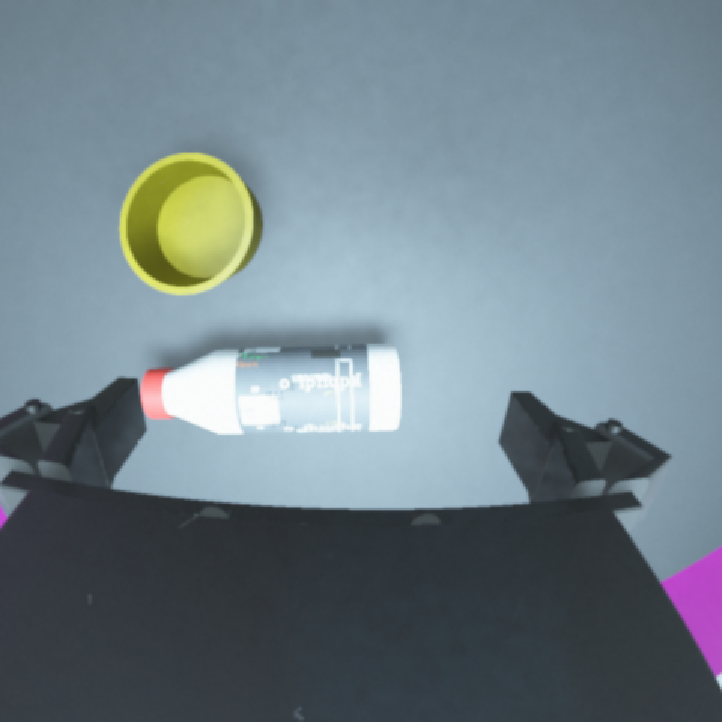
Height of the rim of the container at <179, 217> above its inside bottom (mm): 39
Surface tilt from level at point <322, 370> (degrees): 42
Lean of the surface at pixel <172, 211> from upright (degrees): 89
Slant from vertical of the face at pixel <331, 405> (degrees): 88
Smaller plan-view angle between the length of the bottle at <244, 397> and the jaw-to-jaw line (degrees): 4
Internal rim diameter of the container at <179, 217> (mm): 65
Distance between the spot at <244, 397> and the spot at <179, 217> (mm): 115
